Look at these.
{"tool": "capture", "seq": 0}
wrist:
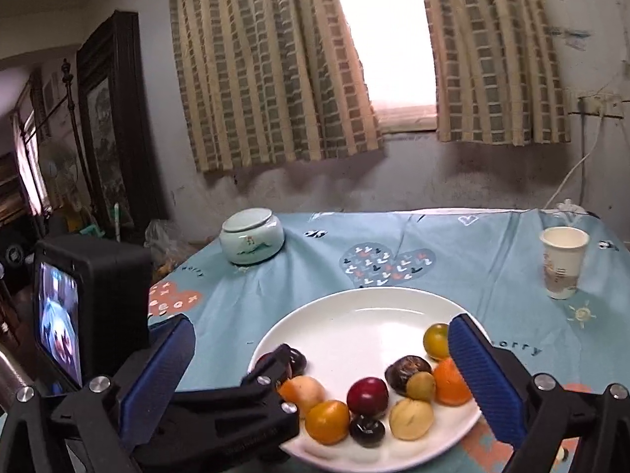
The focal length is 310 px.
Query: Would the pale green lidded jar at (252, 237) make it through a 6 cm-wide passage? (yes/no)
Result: no
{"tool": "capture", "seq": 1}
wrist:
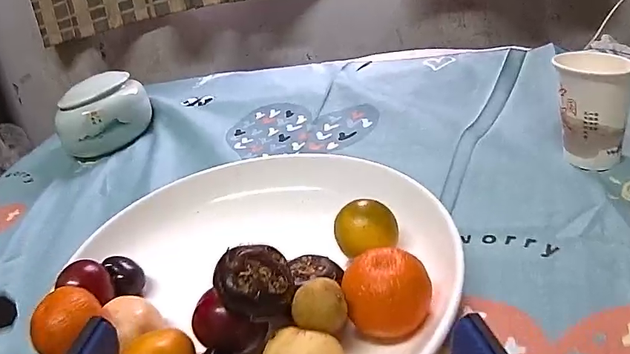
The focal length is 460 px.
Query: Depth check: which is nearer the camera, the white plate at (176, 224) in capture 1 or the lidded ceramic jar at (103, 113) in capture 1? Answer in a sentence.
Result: When the white plate at (176, 224) in capture 1 and the lidded ceramic jar at (103, 113) in capture 1 are compared by distance to the camera, the closer is the white plate.
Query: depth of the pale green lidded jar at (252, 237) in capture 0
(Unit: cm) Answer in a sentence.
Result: Along the camera's viewing axis, the pale green lidded jar at (252, 237) in capture 0 is 59.2 cm out.
